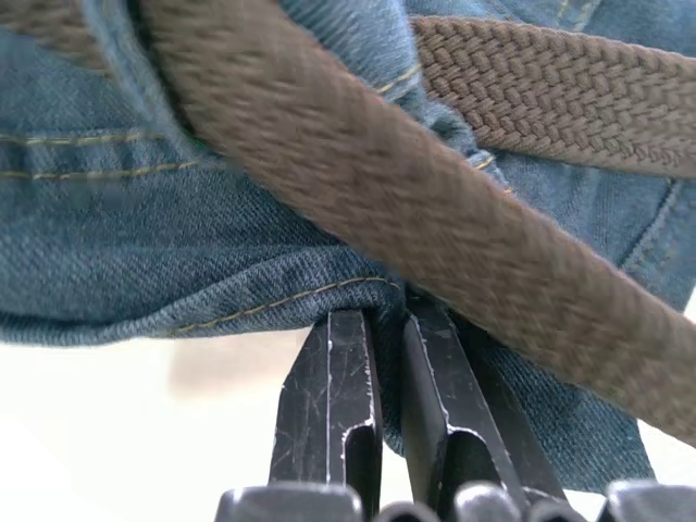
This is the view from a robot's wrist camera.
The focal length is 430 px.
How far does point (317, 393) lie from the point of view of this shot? Maybe 0.062m.
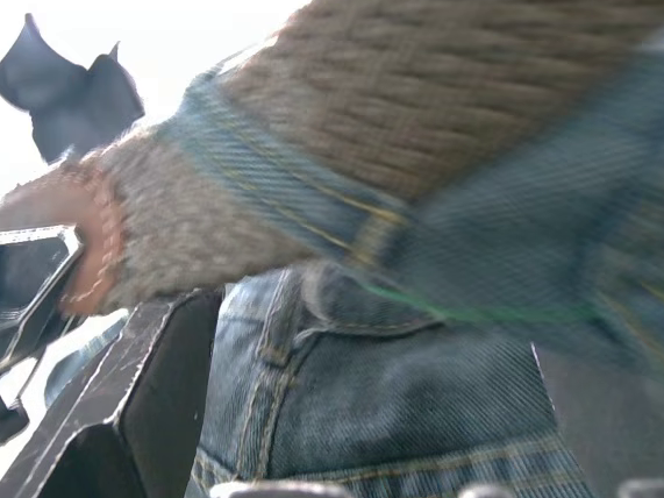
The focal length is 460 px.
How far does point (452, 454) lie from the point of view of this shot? Maybe 0.131m.
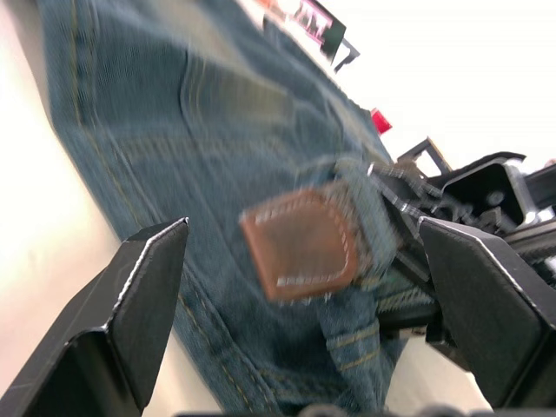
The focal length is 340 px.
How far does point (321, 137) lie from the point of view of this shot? Maybe 0.315m.
